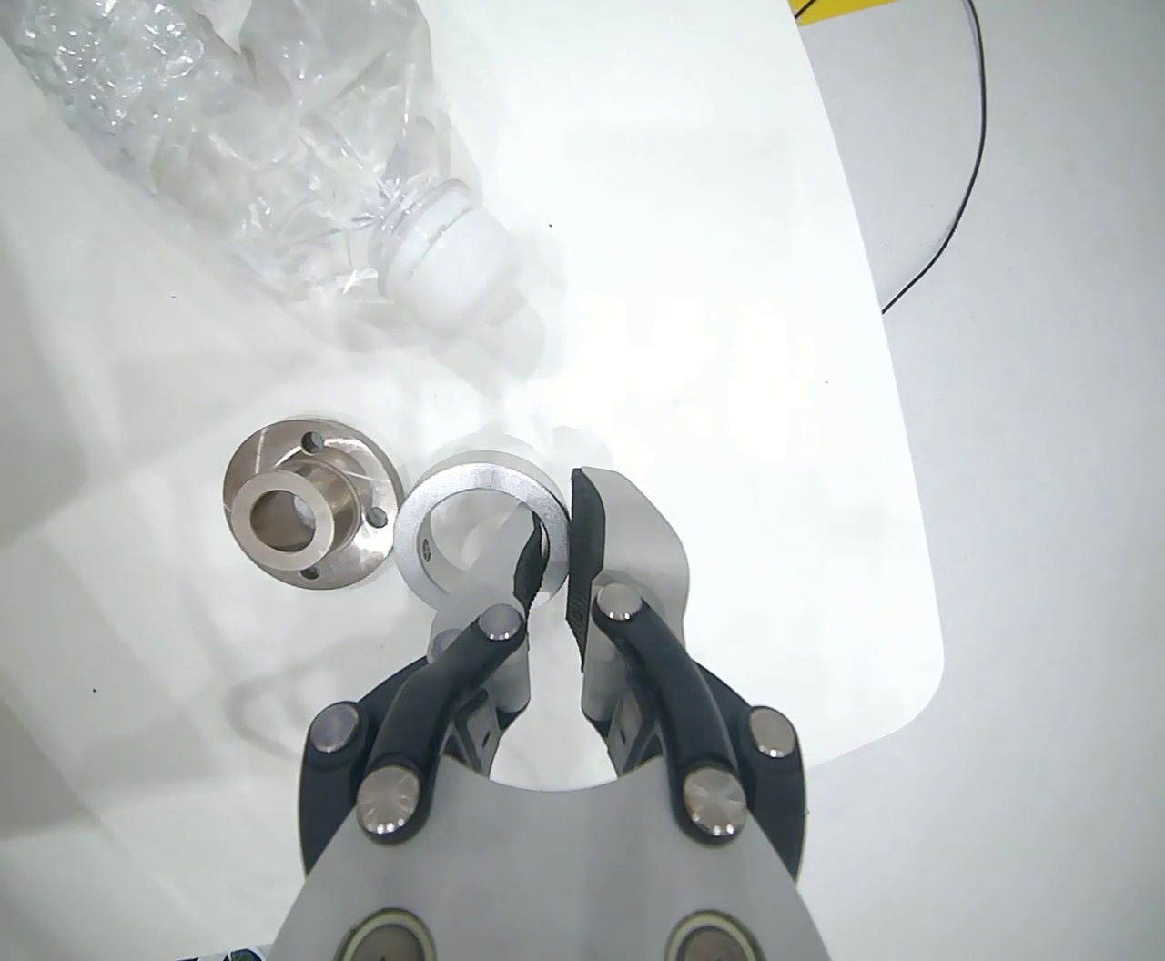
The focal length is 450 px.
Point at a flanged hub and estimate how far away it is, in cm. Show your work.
Location: (361, 490)
Endpoints: (292, 584), (328, 420)
Size in the image = √((328 − 292)² + (584 − 420)²) = 168 px
Real size ≈ 5.7 cm
Depth = focal length × real size / size in the image = 450 × 5.7 / 168 = 15.3 cm
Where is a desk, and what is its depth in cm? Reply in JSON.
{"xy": [729, 319], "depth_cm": 14.6}
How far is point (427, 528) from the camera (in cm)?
12.7
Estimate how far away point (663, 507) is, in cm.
16.1
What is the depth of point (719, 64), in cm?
12.8
